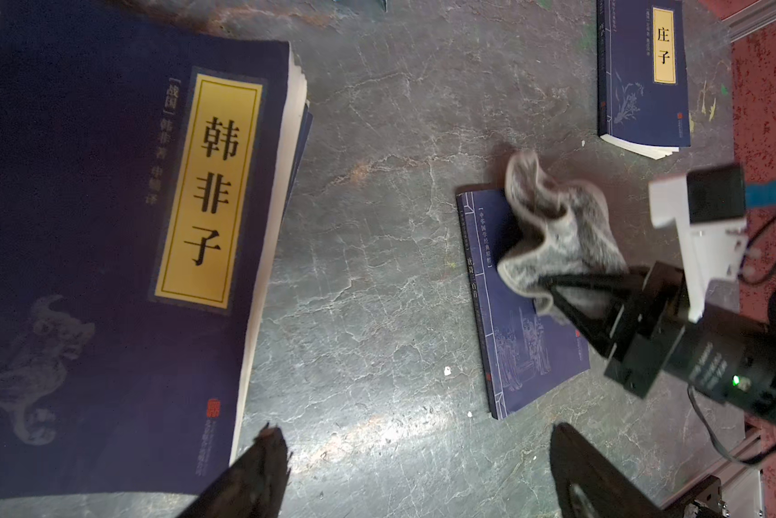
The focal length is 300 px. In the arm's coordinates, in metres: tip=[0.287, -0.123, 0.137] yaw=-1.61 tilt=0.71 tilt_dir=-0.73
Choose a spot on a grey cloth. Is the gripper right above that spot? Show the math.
Grey cloth: pixel (551, 235)
Spot straight below the gripper: (329, 359)
Gap right in the image ≈ 0.165 m
Gap up in the image ≈ 0.084 m
Image right, in the arm's axes = (cos(yaw), sin(yaw)) = (cos(-1.61), sin(-1.61)) = (-0.039, -0.999)
Image up, in the arm's axes = (-sin(yaw), cos(yaw)) = (0.999, -0.039)
Move = gap right · image right + gap up · image up = 0.165 · (-0.039, -0.999) + 0.084 · (0.999, -0.039) = (0.077, -0.168) m
New position = tip + move = (0.287, -0.123) + (0.077, -0.168) = (0.364, -0.291) m
Distance to move = √(0.077² + (-0.168)²) = 0.185 m
Lined up (within 0.02 m)? 0.185 ≥ 0.02, so no
